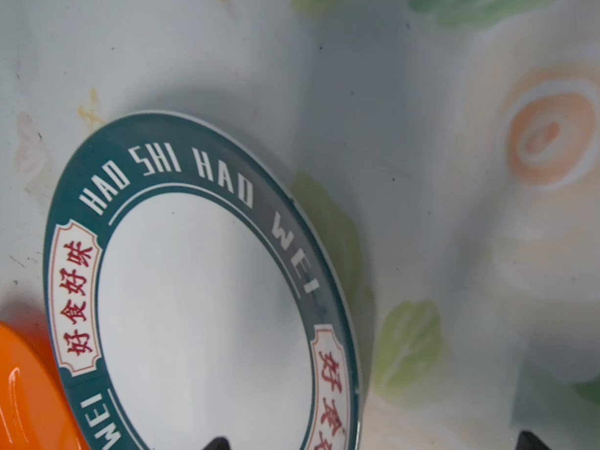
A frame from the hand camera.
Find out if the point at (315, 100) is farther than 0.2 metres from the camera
No.
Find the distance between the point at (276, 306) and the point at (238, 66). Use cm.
9 centimetres.
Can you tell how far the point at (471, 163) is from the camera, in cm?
9 centimetres.
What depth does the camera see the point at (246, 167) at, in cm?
12 centimetres.
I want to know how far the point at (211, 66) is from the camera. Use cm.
15 centimetres.
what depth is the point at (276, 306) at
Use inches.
5 inches.
